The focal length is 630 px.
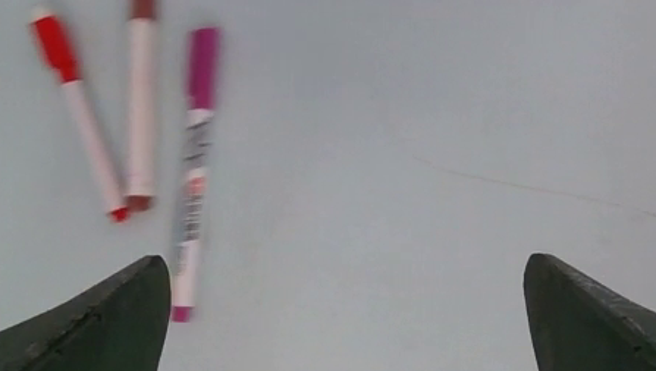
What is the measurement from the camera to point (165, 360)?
0.30 m

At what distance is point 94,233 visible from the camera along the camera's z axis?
305mm

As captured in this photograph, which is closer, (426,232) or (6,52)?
(426,232)

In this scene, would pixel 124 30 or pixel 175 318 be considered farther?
pixel 124 30

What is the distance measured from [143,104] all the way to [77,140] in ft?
0.13

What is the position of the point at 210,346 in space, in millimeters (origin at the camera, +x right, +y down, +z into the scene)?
(-54, 75, 296)

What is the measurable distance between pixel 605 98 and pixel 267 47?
167mm

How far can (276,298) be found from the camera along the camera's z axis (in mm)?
297

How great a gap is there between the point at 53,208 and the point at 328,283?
0.447 feet

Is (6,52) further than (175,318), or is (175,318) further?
(6,52)

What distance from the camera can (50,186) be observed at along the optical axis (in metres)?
0.31

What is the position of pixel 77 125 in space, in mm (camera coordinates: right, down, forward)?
(-122, -29, 312)

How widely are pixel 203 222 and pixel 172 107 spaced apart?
2.29 inches

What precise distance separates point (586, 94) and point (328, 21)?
5.18 inches

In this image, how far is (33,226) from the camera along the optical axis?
30.7cm

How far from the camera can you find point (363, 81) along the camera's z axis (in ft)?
1.01

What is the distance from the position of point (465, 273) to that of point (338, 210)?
6.7 cm

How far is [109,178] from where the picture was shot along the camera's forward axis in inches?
11.83

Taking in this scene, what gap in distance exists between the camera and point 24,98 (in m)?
0.32

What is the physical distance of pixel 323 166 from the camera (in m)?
0.30

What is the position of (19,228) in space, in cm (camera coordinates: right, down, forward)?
(-14.7, 2.0, 30.7)
